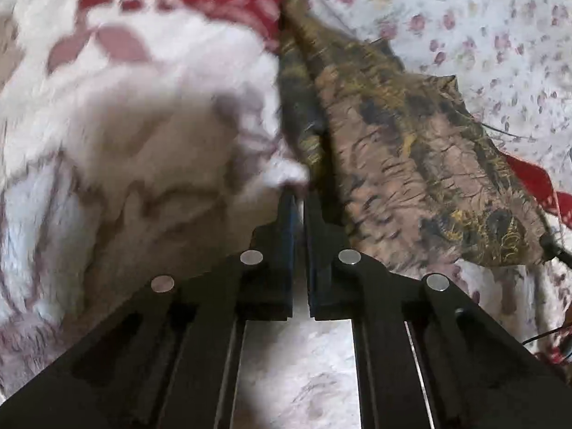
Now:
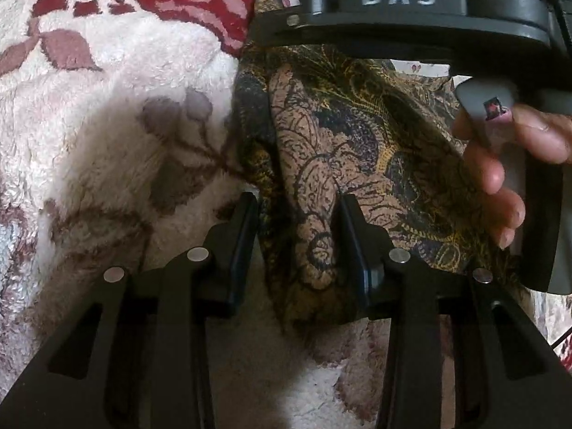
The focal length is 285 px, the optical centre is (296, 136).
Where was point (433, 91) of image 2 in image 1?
[438, 89]
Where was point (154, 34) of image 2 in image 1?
[205, 33]
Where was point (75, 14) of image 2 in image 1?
[122, 10]
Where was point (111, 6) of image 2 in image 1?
[156, 4]
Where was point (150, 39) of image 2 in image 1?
[203, 37]
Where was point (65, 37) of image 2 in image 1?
[118, 32]
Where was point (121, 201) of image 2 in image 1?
[205, 180]
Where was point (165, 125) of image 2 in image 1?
[233, 115]
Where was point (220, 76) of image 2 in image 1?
[267, 73]
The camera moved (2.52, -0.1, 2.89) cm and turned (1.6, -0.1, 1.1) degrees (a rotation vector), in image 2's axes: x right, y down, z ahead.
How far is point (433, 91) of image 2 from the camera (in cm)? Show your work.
Match in image 1: (438, 89)
Lens distortion: too large to triangulate
Depth by eye ≈ 36.1 cm
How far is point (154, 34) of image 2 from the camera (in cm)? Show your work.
Match in image 1: (205, 33)
Lens distortion: too large to triangulate
Depth by eye ≈ 15.3 cm
